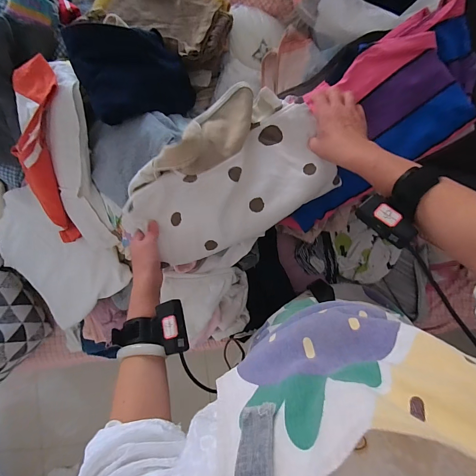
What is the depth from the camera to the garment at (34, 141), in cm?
55.5
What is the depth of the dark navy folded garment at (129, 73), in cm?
59.3
